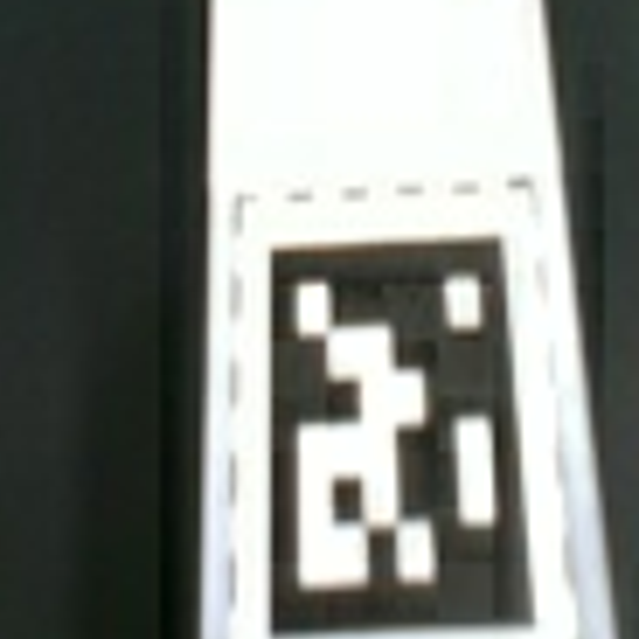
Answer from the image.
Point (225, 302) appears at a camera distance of 8.0 centimeters.
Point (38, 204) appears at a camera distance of 12.9 centimeters.
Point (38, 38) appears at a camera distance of 13.7 centimeters.
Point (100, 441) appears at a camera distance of 11.9 centimeters.
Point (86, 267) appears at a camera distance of 12.6 centimeters.
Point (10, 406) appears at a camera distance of 12.1 centimeters.
